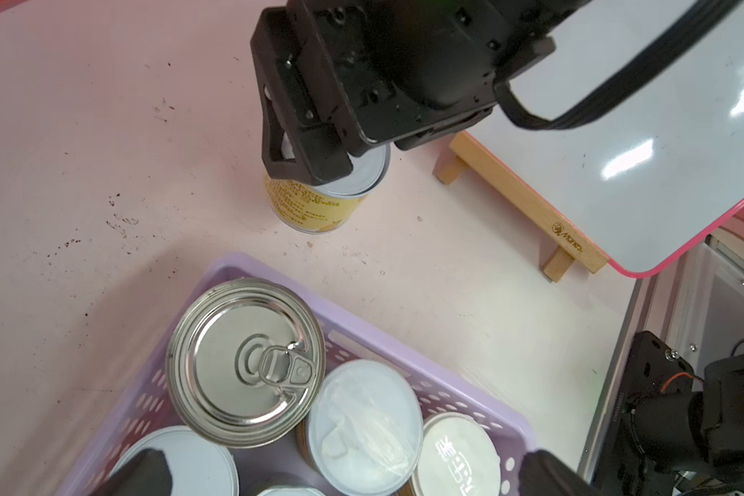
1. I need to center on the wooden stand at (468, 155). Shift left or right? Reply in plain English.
The wooden stand at (468, 155) is positioned to the gripper's right.
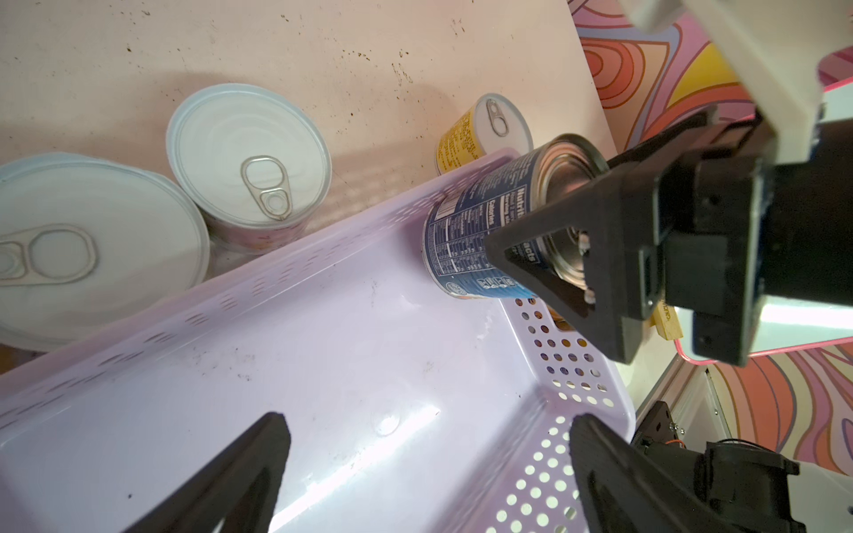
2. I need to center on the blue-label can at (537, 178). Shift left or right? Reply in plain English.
The blue-label can at (537, 178) is positioned to the gripper's right.
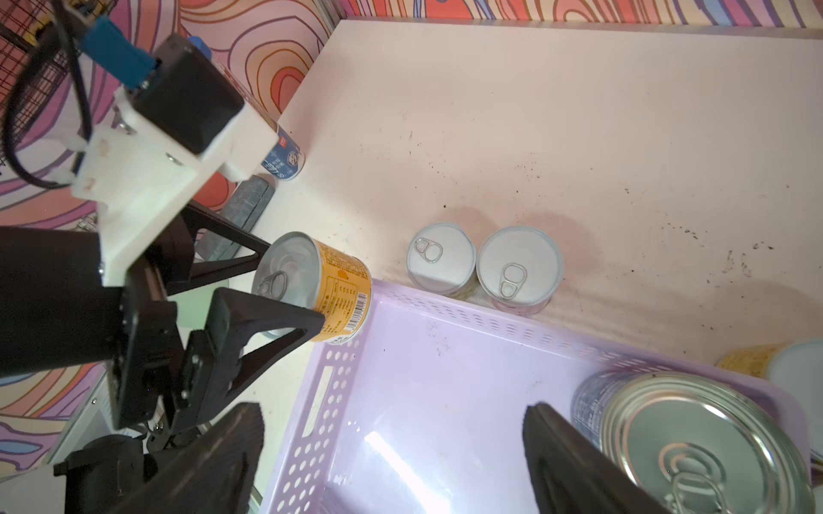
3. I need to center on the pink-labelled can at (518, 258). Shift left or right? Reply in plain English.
The pink-labelled can at (518, 258) is positioned to the gripper's right.
